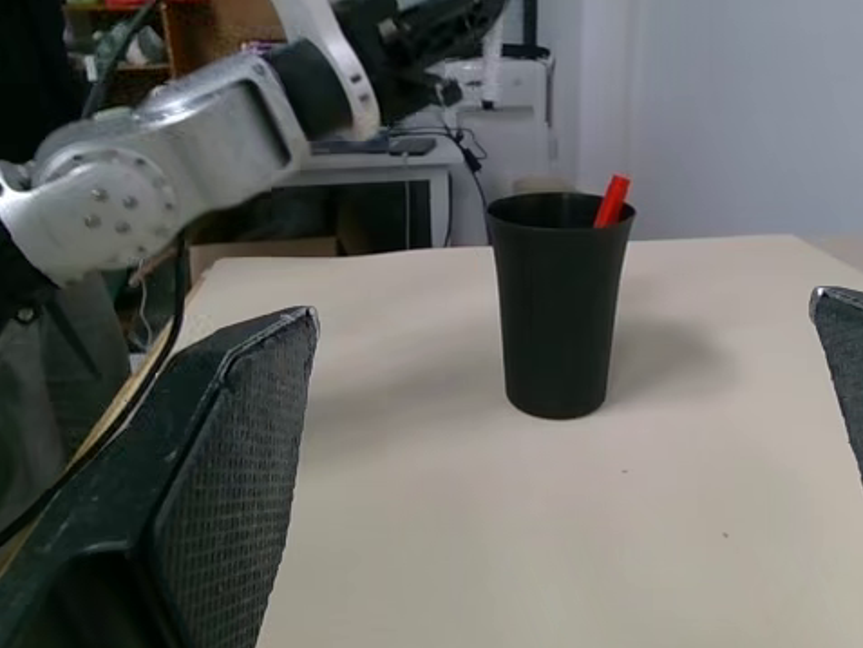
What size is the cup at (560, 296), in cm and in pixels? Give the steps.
Real span ≈ 13.1 cm
Edges: (560, 194), (560, 419)
Span in the image = 419 - 194 = 225 px
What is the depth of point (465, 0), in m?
0.339
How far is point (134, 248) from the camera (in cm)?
30.1
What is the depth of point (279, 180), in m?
0.323
